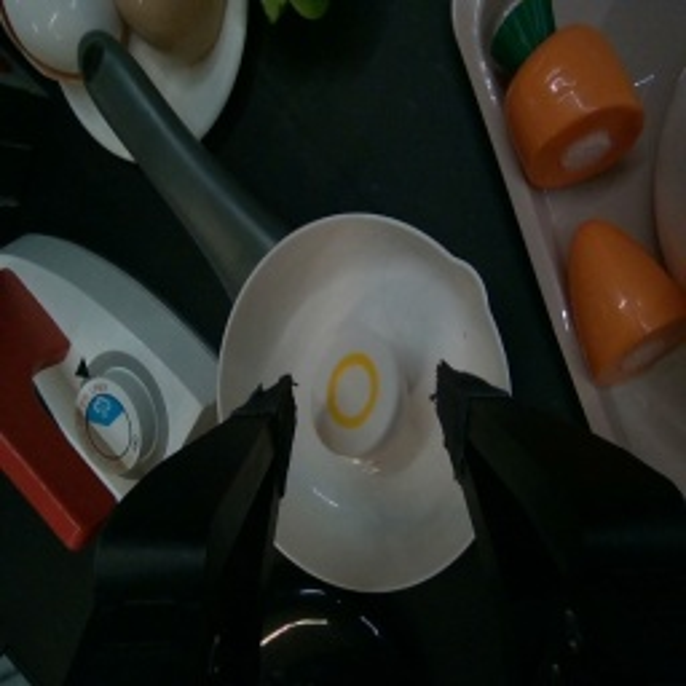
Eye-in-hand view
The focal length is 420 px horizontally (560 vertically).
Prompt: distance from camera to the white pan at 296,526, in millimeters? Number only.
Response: 191

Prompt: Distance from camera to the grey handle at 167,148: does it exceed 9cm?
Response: Yes.

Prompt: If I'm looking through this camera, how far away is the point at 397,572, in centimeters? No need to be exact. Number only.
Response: 18

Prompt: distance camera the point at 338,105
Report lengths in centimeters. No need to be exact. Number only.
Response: 18

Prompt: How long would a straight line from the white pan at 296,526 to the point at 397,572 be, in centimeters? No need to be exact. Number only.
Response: 5

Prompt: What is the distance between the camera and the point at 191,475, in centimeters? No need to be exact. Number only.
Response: 9

